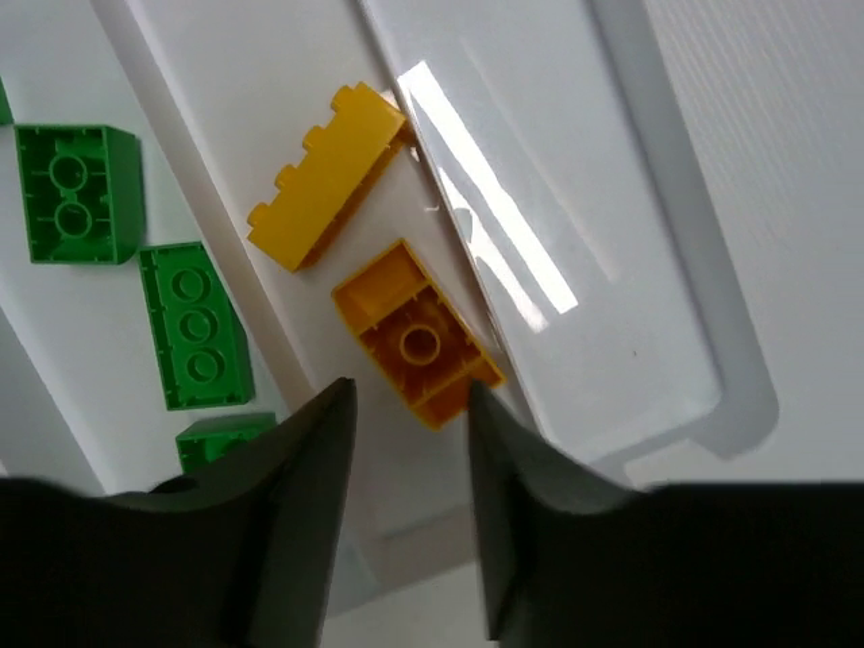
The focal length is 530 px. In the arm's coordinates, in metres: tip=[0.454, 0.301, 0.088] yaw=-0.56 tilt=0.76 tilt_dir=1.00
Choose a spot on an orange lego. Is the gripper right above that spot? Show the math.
Orange lego: at (392, 304)
Going straight down, the gripper lands at: (412, 372)
Gap right in the image: about -0.007 m
Gap up in the image: about 0.023 m
Image right, in the arm's axes = (cos(yaw), sin(yaw)) = (cos(-0.56), sin(-0.56)) = (0.847, -0.531)
Image up, in the arm's axes = (-sin(yaw), cos(yaw)) = (0.531, 0.847)
Move = gap right * image right + gap up * image up = -0.007 * (0.847, -0.531) + 0.023 * (0.531, 0.847) = (0.006, 0.023) m
New position = tip + move = (0.454, 0.301) + (0.006, 0.023) = (0.460, 0.324) m
Distance to move = sqrt(0.006^2 + 0.023^2) = 0.024 m
Lined up (within 0.02 m)? 0.024 >= 0.02, so no
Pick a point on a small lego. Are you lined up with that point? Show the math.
Small lego: at (199, 338)
Going straight down, the gripper lands at: (412, 372)
Gap right in the image: about -0.084 m
Gap up in the image: about 0.006 m
Image right, in the arm's axes = (cos(yaw), sin(yaw)) = (cos(-0.56), sin(-0.56)) = (0.847, -0.531)
Image up, in the arm's axes = (-sin(yaw), cos(yaw)) = (0.531, 0.847)
Move = gap right * image right + gap up * image up = -0.084 * (0.847, -0.531) + 0.006 * (0.531, 0.847) = (-0.068, 0.050) m
New position = tip + move = (0.454, 0.301) + (-0.068, 0.050) = (0.386, 0.351) m
Distance to move = sqrt((-0.068)^2 + 0.050^2) = 0.084 m
Lined up (within 0.02 m)? 0.084 >= 0.02, so no
